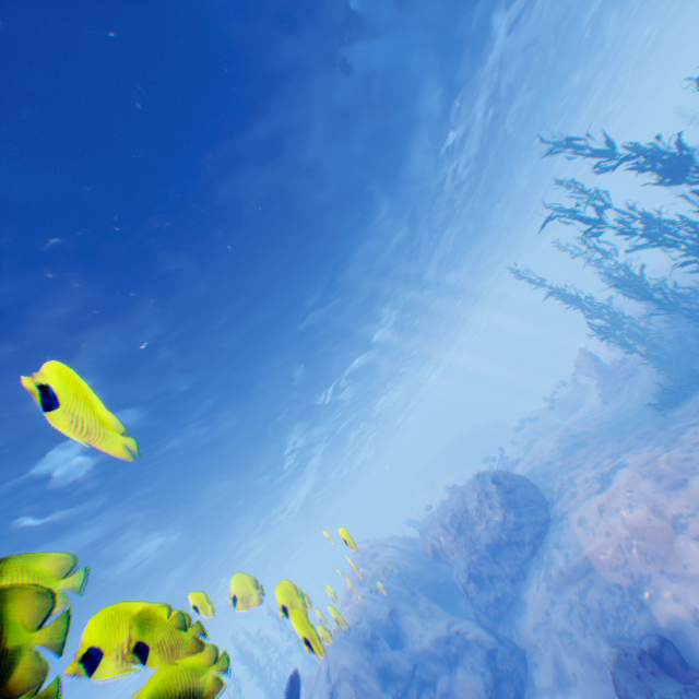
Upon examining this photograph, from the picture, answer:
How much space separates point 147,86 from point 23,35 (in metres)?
1.74

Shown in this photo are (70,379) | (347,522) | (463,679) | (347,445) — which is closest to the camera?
(70,379)

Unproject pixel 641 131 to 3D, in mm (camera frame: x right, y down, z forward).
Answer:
(46577, -34737, 55719)

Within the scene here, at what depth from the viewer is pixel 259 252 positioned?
35.7 ft

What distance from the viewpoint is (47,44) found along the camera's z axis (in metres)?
5.25

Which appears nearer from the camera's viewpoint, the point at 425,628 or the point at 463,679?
the point at 463,679

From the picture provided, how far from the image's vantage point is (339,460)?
35.9 meters

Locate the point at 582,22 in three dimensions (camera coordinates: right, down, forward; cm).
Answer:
(1191, -1670, 1784)

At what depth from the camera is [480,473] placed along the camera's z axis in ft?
47.3

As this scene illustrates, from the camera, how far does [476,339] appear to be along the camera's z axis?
188 ft

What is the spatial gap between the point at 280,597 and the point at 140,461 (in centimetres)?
1095

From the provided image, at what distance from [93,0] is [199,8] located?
1757 mm

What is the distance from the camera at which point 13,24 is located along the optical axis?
4.92m

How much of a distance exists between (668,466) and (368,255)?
12372 mm

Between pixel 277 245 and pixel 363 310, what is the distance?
27.3 ft

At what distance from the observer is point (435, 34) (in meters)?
10.9

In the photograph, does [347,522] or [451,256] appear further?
[347,522]

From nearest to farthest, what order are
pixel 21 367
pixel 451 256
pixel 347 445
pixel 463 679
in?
pixel 21 367 < pixel 463 679 < pixel 451 256 < pixel 347 445

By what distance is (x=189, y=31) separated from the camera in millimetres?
6398

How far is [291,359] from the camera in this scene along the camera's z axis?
1631 centimetres

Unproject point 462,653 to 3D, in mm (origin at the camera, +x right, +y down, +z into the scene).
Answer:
(3308, 8900, 10227)

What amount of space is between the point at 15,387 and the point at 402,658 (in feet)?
43.0
